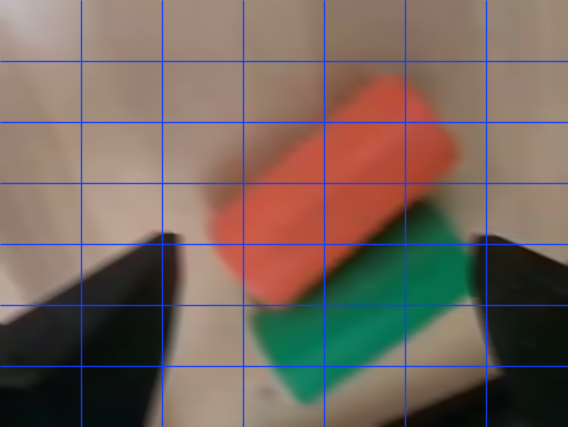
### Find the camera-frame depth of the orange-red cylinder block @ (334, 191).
12.5 centimetres.

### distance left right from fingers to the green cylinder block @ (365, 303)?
Right: 1.3 centimetres.

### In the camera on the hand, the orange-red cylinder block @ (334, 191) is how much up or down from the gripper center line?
Up: 0.8 centimetres.

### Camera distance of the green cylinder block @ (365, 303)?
14.3 centimetres.

